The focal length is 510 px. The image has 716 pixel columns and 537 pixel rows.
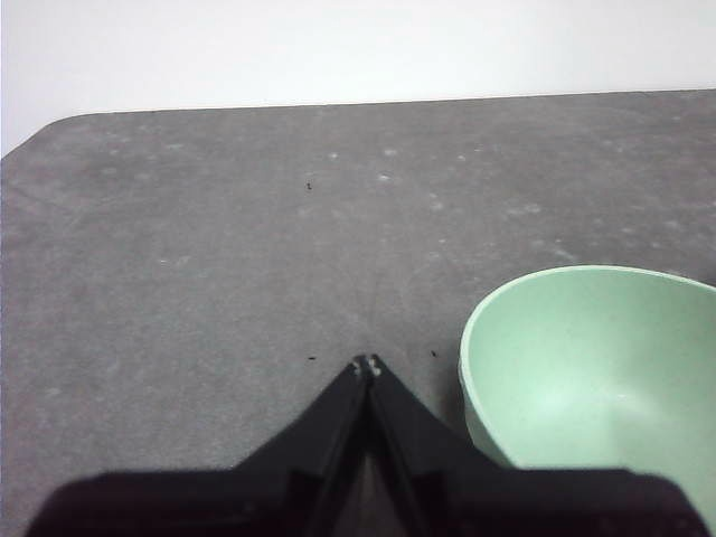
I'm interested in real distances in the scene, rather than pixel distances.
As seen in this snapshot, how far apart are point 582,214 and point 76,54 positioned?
0.660 m

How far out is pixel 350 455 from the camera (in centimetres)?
10.1

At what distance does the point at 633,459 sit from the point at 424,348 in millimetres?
121

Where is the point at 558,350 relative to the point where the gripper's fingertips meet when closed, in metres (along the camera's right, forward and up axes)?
(0.097, 0.124, -0.014)

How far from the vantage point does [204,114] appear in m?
0.705

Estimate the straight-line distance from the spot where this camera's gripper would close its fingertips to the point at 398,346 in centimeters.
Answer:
18.1

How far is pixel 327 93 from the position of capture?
73.2cm

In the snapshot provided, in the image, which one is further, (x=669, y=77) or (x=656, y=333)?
(x=669, y=77)

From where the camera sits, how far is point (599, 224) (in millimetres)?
433

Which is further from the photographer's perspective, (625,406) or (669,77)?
(669,77)

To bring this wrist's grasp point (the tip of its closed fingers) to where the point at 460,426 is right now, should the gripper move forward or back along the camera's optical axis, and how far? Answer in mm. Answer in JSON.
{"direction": "forward", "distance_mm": 130}

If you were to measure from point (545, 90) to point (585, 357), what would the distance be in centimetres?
60.5

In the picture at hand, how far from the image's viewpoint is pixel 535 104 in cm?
71.4

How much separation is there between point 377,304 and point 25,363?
0.715 ft

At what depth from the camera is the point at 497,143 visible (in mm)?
594

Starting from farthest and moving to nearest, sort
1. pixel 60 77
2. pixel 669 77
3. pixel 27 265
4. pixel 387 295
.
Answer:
1. pixel 669 77
2. pixel 60 77
3. pixel 27 265
4. pixel 387 295

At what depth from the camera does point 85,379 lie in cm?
29.3

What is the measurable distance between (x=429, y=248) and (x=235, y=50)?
460 millimetres

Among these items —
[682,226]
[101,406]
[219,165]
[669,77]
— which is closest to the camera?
[101,406]

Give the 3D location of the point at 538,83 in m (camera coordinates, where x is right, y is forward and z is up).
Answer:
(0.253, 0.750, 0.273)

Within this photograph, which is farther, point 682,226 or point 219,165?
point 219,165

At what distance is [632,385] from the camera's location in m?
0.255

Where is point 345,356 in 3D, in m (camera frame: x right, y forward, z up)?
(-0.013, 0.305, -0.052)

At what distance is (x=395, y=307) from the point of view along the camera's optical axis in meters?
0.343

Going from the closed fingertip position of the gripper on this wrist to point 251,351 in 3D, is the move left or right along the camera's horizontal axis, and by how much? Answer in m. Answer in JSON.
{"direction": "left", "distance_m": 0.070}

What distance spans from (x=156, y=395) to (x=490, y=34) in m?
0.649

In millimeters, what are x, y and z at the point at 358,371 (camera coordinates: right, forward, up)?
(-2, 118, -24)
